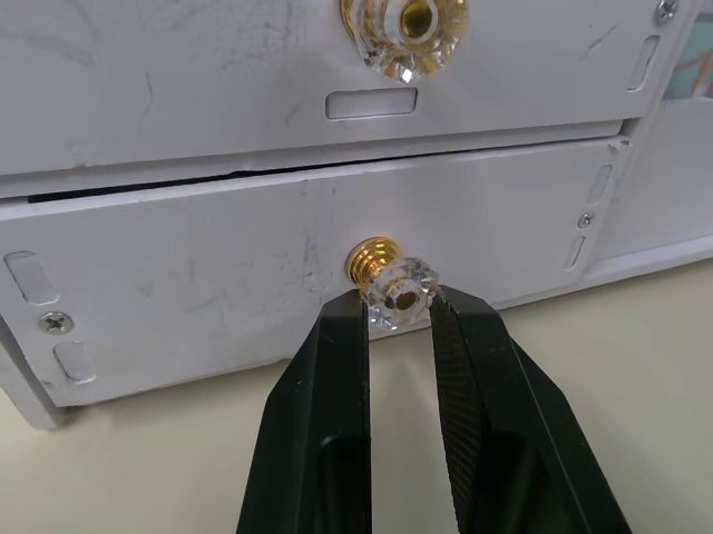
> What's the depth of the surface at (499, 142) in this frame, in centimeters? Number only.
10.2
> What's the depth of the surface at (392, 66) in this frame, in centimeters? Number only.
7.7
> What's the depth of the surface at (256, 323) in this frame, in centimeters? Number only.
10.3
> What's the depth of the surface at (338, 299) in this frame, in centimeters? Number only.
9.5
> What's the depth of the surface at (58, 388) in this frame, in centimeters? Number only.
9.6
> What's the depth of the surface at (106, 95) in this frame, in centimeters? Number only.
6.8
